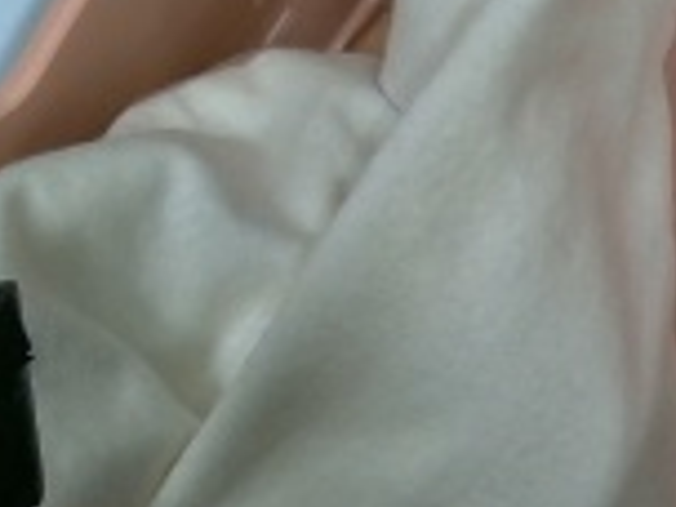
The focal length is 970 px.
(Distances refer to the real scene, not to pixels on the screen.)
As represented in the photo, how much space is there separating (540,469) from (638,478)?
0.016 metres

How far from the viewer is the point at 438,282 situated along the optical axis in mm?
123

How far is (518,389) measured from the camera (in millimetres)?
125

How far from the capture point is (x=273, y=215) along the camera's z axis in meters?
0.119

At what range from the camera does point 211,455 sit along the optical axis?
4.35 inches

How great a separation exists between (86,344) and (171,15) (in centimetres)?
7.8

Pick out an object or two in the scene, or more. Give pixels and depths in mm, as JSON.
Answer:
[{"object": "crumpled white cloth", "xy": [380, 317], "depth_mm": 123}]

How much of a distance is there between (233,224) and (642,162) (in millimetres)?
61

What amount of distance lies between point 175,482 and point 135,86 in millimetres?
83

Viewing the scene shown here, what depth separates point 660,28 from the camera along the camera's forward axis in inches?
5.42

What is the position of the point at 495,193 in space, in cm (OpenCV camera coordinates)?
(2.0, -0.8, 12.3)

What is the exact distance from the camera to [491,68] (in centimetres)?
12.1

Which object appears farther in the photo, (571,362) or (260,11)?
(260,11)

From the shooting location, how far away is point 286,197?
122mm

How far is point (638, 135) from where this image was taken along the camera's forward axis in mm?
137

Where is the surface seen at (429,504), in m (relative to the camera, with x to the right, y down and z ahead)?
(0.013, 0.034, 0.129)

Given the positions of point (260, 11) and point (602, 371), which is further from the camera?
point (260, 11)
